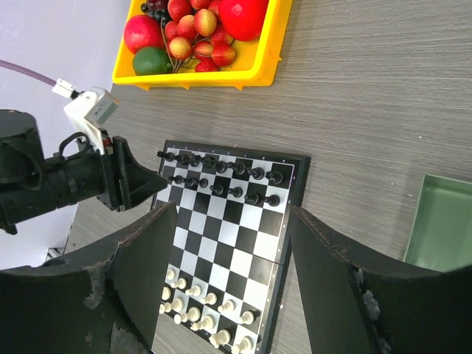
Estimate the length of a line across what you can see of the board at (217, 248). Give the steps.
Actual size ~ 28.0 cm
Edge pixels: (200, 336), (238, 148)
Apparent size = sqrt((238 - 200)**2 + (336 - 148)**2) = 192 px
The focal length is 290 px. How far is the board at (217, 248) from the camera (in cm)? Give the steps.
Distance from the camera = focal length * actual size / apparent size = 290 * 28.0 / 192 = 42.3 cm
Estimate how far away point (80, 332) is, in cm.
6.5
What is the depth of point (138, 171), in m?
0.400
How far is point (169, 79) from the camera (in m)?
0.476
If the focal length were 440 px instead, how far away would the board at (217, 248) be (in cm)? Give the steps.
Distance from the camera = focal length * actual size / apparent size = 440 * 28.0 / 192 = 64.2 cm
